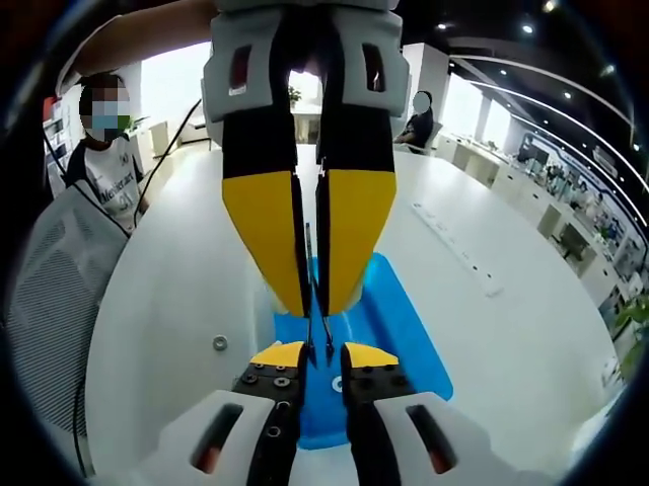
Input: Which is farther from the spot the photo was taken from, pixel (476, 113) or pixel (383, 278)?
Output: Pixel (476, 113)
Input: Judging from the image, how far is pixel (383, 278) from pixel (248, 258)? No need to be exact.
Output: 18 cm
Input: Guess how far pixel (248, 258) is from the lens. No need to be exact.
Output: 28 cm
Input: From where this photo was taken, how far away is pixel (309, 412)? No need to be exact.
Output: 14 cm
Input: How far does the camera sit from pixel (432, 81)? No need to be exact.
Output: 279 cm
